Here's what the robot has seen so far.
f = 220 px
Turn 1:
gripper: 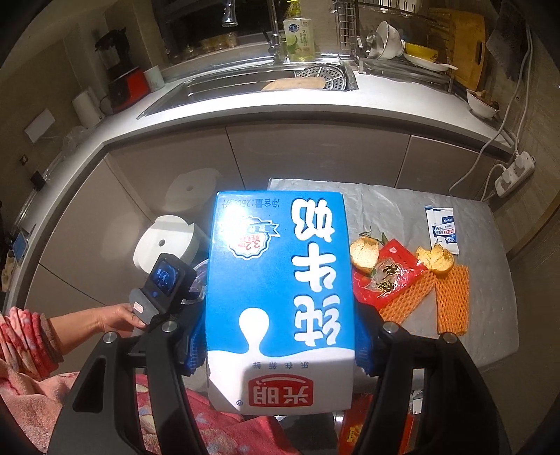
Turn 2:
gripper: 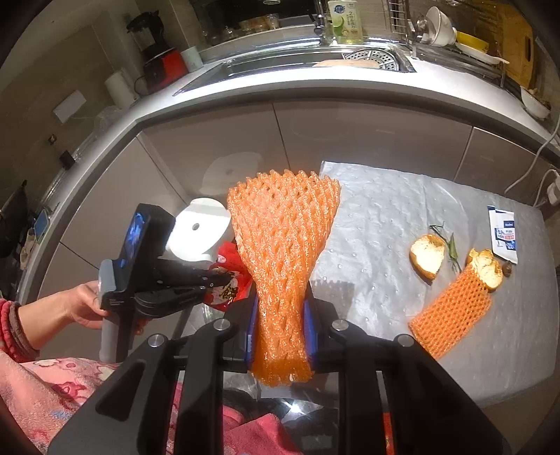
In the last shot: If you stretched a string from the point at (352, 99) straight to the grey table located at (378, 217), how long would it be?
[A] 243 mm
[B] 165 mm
A
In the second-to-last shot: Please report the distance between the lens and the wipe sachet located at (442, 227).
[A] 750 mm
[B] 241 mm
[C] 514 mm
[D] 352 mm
D
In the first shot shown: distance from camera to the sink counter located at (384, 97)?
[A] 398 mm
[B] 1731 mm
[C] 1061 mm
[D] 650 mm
A
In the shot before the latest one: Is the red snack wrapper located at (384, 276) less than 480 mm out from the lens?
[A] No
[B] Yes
B
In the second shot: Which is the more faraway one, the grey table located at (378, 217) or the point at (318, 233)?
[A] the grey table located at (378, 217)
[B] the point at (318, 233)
A
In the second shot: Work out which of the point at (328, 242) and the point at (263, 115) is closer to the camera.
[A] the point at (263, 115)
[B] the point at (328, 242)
B
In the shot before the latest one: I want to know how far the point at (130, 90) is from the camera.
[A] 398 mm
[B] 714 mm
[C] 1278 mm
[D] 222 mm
B
